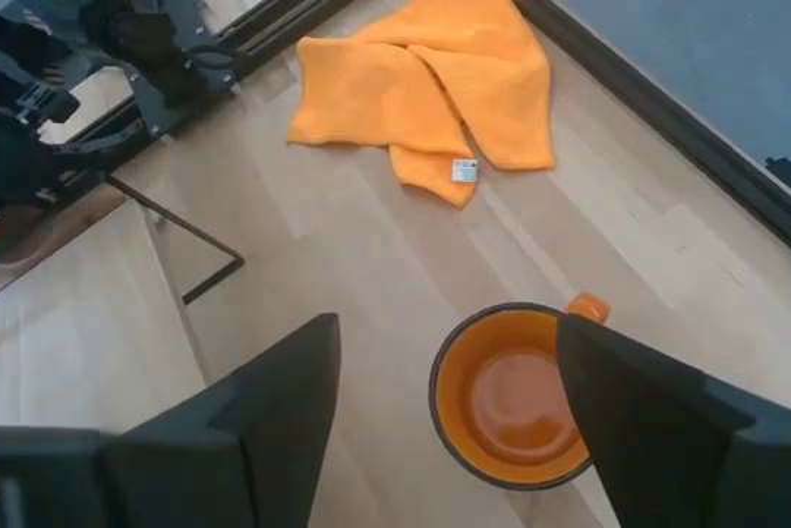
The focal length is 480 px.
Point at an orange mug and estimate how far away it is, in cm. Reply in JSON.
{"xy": [510, 399], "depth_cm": 36.7}
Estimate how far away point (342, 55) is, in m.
0.514
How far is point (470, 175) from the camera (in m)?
0.447
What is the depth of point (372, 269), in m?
0.455
